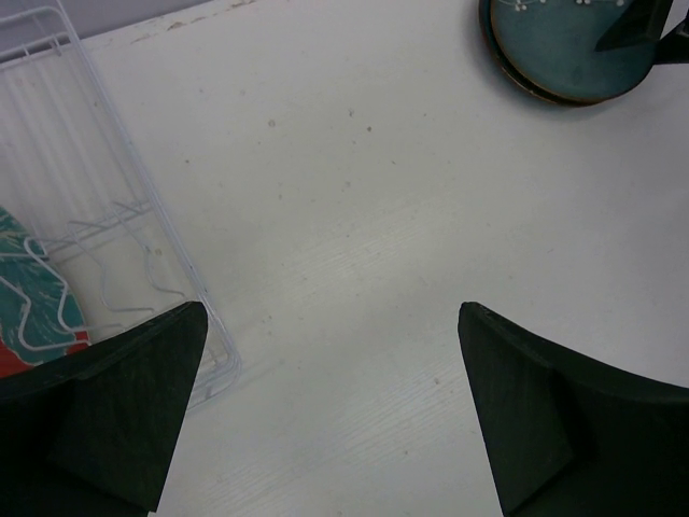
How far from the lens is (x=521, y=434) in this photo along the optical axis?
0.320ft

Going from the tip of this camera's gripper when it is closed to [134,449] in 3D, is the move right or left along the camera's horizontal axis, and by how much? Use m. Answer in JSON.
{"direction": "left", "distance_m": 0.046}

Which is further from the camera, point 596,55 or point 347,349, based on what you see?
point 596,55

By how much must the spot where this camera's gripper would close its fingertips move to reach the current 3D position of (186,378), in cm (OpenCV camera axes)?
(-4.5, 2.0, -1.6)

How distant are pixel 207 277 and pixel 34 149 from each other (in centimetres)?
20.9

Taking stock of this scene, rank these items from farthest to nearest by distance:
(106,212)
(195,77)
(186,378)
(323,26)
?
(323,26) > (195,77) > (106,212) > (186,378)

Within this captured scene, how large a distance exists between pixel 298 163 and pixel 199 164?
0.334 ft

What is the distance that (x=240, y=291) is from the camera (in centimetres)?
42.0

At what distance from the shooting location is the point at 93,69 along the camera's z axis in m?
0.425

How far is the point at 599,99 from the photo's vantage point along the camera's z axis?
48.7cm

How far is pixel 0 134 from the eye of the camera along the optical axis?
15.89 inches

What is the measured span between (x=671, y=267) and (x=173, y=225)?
1.894ft

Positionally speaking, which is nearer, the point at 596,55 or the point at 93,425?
the point at 93,425

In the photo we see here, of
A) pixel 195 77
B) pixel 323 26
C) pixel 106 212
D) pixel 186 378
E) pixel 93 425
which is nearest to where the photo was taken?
pixel 93 425

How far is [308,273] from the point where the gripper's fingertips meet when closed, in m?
0.287

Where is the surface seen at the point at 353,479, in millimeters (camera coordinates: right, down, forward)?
(6, 211, 410)

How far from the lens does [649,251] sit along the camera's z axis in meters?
0.506

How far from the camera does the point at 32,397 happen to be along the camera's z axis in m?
0.069

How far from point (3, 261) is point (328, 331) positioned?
11.03 inches

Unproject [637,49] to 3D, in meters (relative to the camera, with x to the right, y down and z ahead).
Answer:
(0.349, -0.258, 0.500)

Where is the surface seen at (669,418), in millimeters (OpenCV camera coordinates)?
(40, 19, 52)

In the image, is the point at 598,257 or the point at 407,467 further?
the point at 598,257

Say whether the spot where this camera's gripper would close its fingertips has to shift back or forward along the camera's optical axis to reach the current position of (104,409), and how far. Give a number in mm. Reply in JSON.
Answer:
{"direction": "back", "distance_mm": 61}

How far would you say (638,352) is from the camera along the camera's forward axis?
48.2 centimetres

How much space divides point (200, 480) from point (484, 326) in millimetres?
368

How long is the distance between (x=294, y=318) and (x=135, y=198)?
0.199 meters

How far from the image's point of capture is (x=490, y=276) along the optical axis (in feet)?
1.531
